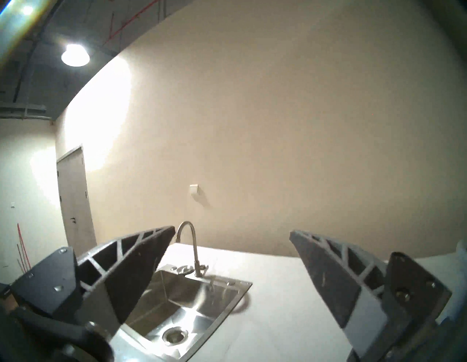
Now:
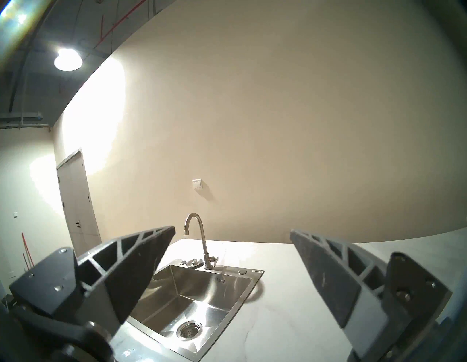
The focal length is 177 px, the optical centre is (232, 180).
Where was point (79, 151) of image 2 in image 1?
[80, 147]
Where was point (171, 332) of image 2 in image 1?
[157, 336]
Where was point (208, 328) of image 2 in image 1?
[194, 335]
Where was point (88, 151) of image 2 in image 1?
[89, 148]
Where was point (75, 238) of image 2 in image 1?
[69, 233]
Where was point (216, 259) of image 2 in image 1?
[206, 268]
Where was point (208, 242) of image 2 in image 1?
[201, 249]
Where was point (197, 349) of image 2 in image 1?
[180, 355]
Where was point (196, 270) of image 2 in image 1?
[186, 277]
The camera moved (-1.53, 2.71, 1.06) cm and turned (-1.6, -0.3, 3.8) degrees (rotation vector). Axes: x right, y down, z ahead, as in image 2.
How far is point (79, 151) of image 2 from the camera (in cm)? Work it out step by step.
Same point in image 1: (80, 147)
Lens distortion: too large to triangulate
Depth ≈ 223.4 cm
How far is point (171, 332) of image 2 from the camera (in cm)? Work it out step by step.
Same point in image 1: (157, 336)
Lens distortion: too large to triangulate
Depth ≈ 65.0 cm
